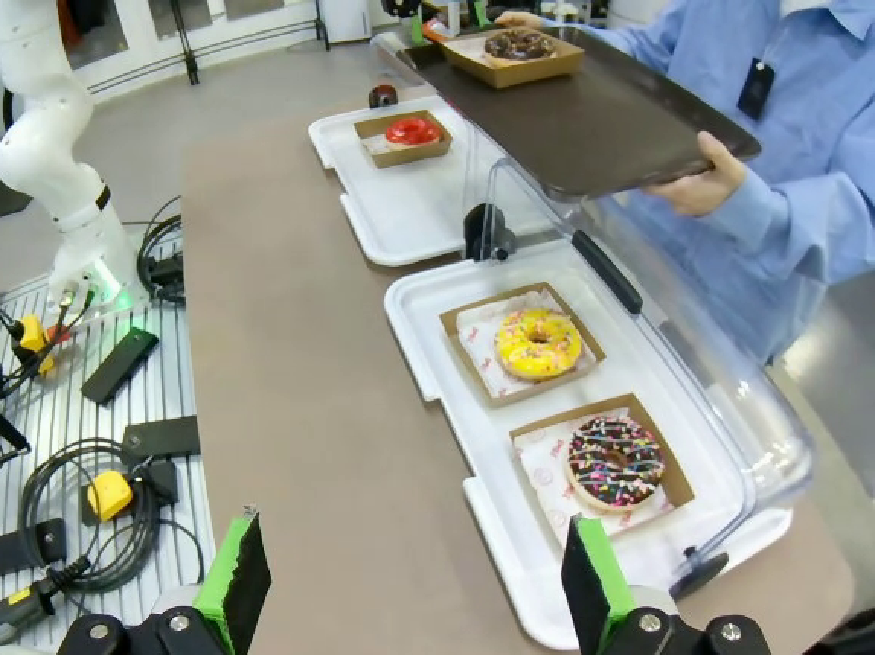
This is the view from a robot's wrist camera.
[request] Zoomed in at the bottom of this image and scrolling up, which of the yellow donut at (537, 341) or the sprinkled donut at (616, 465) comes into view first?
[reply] The sprinkled donut
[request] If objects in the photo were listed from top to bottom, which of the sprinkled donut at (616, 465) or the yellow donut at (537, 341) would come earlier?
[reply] The yellow donut
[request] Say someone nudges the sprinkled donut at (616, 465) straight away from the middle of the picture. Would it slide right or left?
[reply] Right
